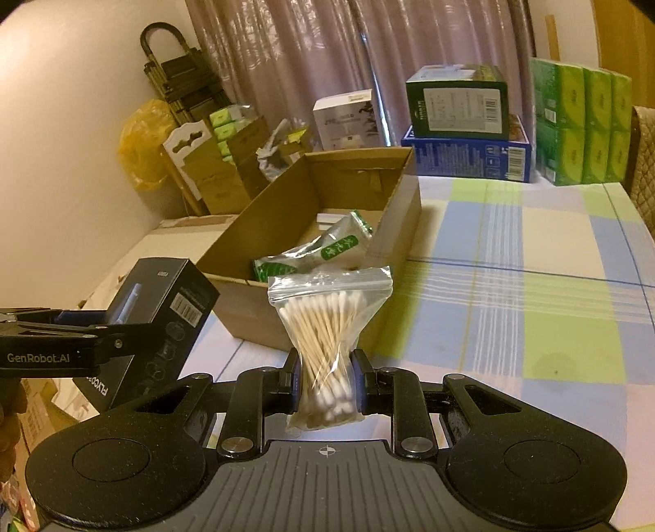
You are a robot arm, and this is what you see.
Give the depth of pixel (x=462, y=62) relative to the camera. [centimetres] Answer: 110.4 cm
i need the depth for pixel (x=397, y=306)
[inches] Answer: 15.9 in
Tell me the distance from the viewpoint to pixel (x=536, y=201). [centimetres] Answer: 47.3 cm
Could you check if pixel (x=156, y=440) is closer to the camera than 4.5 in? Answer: Yes
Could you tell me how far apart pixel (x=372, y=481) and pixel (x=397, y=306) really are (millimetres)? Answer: 367 mm
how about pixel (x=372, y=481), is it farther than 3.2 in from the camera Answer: No
